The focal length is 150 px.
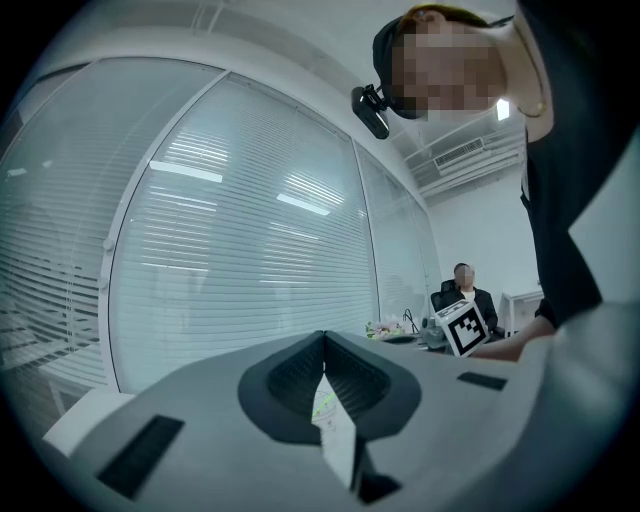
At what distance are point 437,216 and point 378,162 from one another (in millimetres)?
1763

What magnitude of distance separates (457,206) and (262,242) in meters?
3.013

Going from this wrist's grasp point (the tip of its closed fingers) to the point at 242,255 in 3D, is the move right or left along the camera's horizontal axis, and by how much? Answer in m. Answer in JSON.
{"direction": "left", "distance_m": 0.250}

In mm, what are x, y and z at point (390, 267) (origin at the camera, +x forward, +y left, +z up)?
(959, -466, -81)

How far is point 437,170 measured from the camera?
206.3 cm

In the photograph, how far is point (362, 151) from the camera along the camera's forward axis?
3.737ft

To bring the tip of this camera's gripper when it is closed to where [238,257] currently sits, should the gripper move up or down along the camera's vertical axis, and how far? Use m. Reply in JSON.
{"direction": "up", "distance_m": 0.047}

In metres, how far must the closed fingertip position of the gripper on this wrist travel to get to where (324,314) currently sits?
0.499

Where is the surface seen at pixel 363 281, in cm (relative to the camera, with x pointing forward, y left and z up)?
(75.9, -21.9, -13.5)

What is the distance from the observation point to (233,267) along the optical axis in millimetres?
411

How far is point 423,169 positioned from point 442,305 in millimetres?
2361

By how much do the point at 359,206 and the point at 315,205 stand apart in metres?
0.351

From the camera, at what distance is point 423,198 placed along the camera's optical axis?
228.3 cm

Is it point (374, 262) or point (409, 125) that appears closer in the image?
point (374, 262)

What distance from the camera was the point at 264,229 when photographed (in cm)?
49.5

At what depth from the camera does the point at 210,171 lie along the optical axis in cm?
40.0

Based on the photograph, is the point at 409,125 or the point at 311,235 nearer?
the point at 311,235

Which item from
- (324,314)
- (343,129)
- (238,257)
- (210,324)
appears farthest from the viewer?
(343,129)

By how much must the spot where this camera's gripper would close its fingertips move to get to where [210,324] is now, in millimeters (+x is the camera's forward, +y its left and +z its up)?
(228, 310, -136)

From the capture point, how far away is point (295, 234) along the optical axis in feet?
1.869

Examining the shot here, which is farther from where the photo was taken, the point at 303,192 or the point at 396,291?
the point at 396,291

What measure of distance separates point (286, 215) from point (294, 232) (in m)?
0.073

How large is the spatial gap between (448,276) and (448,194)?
4.722ft

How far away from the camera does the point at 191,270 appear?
0.334 meters

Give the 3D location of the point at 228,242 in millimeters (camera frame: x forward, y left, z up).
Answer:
(414, 280, 39)

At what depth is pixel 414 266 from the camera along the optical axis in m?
1.267

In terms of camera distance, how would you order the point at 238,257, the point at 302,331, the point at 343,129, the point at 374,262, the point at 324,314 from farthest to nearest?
the point at 343,129, the point at 374,262, the point at 324,314, the point at 302,331, the point at 238,257
